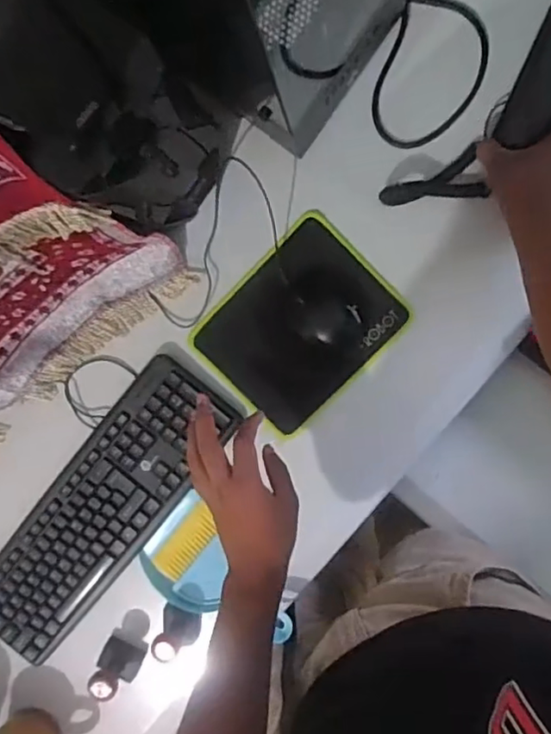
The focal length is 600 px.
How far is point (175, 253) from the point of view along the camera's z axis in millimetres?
711

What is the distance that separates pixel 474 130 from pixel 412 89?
0.274 ft

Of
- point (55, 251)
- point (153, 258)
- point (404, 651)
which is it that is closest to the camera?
point (404, 651)

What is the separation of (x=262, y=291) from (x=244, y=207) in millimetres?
98

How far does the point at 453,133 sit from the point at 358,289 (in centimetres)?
20.6

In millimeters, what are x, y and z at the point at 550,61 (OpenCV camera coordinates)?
(283, -313, 625)

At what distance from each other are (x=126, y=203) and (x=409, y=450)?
428mm

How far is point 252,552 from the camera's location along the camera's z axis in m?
0.537

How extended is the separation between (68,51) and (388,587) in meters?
0.592

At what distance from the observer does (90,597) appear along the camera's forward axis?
0.772m

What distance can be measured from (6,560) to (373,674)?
49.6cm

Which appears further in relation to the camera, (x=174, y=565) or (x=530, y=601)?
(x=174, y=565)

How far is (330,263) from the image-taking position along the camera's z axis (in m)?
0.693

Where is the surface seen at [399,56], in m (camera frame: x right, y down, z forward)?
(0.138, -0.344, 0.678)

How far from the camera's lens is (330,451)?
721 millimetres

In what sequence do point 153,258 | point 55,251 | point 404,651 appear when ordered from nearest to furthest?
1. point 404,651
2. point 55,251
3. point 153,258

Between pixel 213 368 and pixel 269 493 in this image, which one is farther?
pixel 213 368

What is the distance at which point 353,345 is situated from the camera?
69.8 cm

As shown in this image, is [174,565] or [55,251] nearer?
[55,251]

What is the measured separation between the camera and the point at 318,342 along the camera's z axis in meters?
0.700

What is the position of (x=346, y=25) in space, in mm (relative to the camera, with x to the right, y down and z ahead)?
(76, -364, 657)

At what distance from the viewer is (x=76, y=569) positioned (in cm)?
75.8

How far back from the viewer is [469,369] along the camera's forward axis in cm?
70.7
